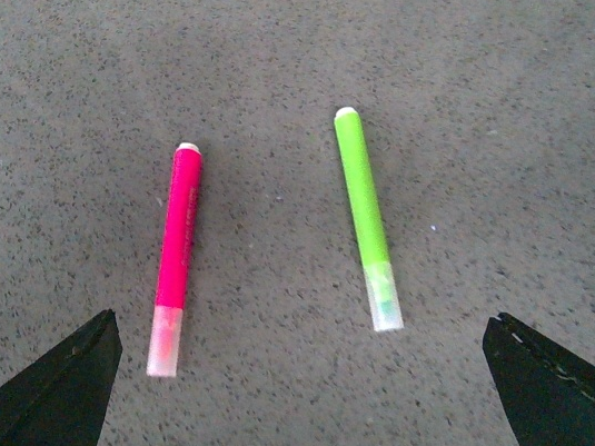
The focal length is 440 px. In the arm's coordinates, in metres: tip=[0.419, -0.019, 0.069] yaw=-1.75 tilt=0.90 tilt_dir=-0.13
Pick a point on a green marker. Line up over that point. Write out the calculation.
Green marker: pixel (384, 303)
Going straight down, the gripper lands at: (288, 367)
Error right in the image ≈ 0.049 m
Error up in the image ≈ 0.031 m
Image right, in the arm's axes = (cos(yaw), sin(yaw)) = (cos(-1.75), sin(-1.75)) = (-0.178, -0.984)
Image up, in the arm's axes = (-sin(yaw), cos(yaw)) = (0.984, -0.178)
Move = error right × image right + error up × image up = 0.049 × (-0.178, -0.984) + 0.031 × (0.984, -0.178) = (0.022, -0.054) m
Target = tip + move = (0.419, -0.019) + (0.022, -0.054) = (0.441, -0.073) m
Distance to move = √(0.022² + (-0.054)²) = 0.058 m
Lined up to begin with (within 0.02 m)? 0.058 ≥ 0.02, so no
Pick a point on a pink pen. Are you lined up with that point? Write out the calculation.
Pink pen: pixel (188, 159)
Going straight down, the gripper lands at: (288, 367)
Error right in the image ≈ -0.056 m
Error up in the image ≈ 0.114 m
Image right, in the arm's axes = (cos(yaw), sin(yaw)) = (cos(-1.75), sin(-1.75)) = (-0.178, -0.984)
Image up, in the arm's axes = (-sin(yaw), cos(yaw)) = (0.984, -0.178)
Move = error right × image right + error up × image up = -0.056 × (-0.178, -0.984) + 0.114 × (0.984, -0.178) = (0.122, 0.035) m
Target = tip + move = (0.419, -0.019) + (0.122, 0.035) = (0.541, 0.016) m
Distance to move = √(0.122² + 0.035²) = 0.127 m
Lined up (within 0.02 m)? 0.127 ≥ 0.02, so no
